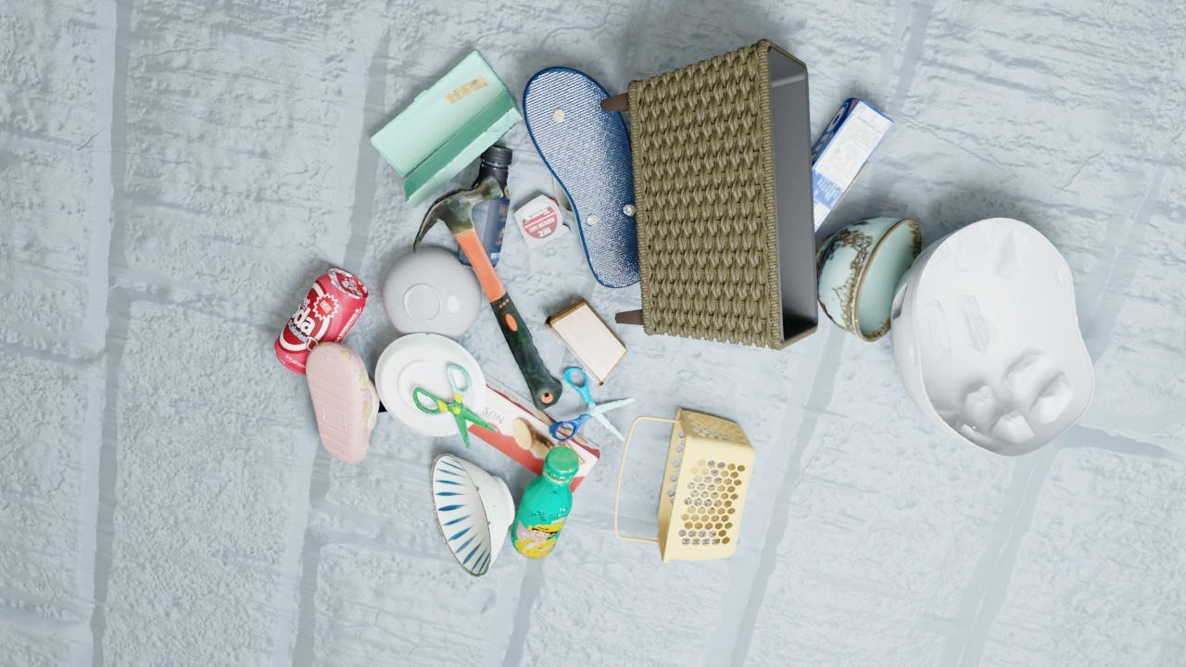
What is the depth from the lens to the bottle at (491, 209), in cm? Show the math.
Opposite edges: (497, 143), (470, 265)
Real size parallel to the image plane ≈ 16.3 cm
Size in the image = √((497 − 470)² + (265 − 143)²) = 125 px
Focal length ≈ 850 px
Depth = focal length × real size ÷ size in the image = 850 × 16.3 ÷ 125 = 110.8 cm
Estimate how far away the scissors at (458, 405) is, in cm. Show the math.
Opposite edges: (455, 363), (493, 432)
Real size parallel to the image plane ≈ 10.5 cm
Size in the image = √((493 − 455)² + (432 − 363)²) = 79 px
Depth = focal length × real size ÷ size in the image = 850 × 10.5 ÷ 79 = 113.0 cm
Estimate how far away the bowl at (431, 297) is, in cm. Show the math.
Opposite edges: (381, 292), (481, 292)
Real size parallel to the image plane ≈ 13.5 cm
Size in the image = 481 − 381 = 100 px
Depth = focal length × real size ÷ size in the image = 850 × 13.5 ÷ 100 = 114.8 cm
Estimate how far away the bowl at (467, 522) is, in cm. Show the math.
Opposite edges: (473, 463), (473, 575)
Real size parallel to the image plane ≈ 15.8 cm
Size in the image = 575 − 463 = 112 px
Depth = focal length × real size ÷ size in the image = 850 × 15.8 ÷ 112 = 119.9 cm
